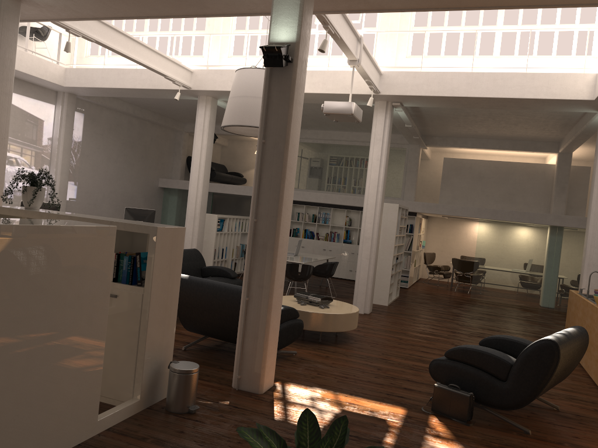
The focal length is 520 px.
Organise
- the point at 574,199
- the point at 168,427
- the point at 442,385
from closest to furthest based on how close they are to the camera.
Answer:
the point at 168,427 → the point at 442,385 → the point at 574,199

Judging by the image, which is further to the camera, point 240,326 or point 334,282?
point 334,282

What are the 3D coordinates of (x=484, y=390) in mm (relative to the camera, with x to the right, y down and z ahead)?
(2167, 1943, 6034)

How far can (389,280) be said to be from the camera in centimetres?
1367

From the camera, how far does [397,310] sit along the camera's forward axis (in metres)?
13.1

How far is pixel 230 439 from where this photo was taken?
4.91 metres

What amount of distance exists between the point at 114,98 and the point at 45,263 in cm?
1447

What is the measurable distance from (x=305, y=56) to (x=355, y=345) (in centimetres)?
508

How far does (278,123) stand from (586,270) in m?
7.98

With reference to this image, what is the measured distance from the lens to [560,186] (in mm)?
16607

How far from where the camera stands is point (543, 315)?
49.0ft

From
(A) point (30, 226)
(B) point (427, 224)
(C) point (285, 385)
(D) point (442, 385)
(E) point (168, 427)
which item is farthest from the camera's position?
(B) point (427, 224)

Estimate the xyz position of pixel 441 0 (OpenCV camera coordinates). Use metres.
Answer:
(1.76, -2.76, 6.40)

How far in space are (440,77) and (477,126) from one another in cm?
512

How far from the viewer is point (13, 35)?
25.9ft

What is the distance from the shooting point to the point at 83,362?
4462 mm

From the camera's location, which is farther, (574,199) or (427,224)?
(427,224)

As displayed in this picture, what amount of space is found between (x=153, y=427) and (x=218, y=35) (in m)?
11.4

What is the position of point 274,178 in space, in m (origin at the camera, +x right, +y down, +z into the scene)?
(-0.29, -0.54, 6.14)

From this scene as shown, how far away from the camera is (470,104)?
37.6 ft

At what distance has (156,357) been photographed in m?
5.50

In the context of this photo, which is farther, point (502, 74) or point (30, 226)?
point (502, 74)

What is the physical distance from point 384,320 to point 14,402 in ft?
28.9
